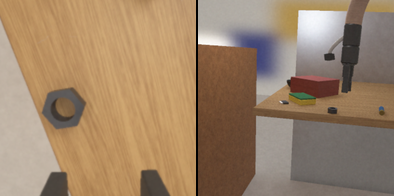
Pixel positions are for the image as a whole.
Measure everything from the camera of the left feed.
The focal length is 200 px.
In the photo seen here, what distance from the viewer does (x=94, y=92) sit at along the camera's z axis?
183 mm

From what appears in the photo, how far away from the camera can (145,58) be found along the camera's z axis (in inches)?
6.93

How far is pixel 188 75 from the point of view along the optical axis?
6.93 inches

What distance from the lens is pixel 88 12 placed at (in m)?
0.173

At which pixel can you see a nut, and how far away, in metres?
(54, 113), 0.177 metres
